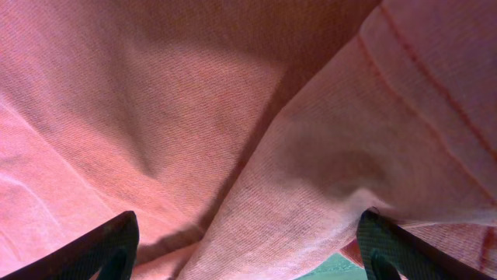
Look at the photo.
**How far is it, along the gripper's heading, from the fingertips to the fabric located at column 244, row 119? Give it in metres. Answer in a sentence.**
The approach-axis offset between the TCP and the fabric located at column 244, row 119 is 0.010 m.

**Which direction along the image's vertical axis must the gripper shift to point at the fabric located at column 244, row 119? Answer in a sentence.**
Judging by the wrist camera, the tool tip reaches alignment with the fabric located at column 244, row 119 by moving up.

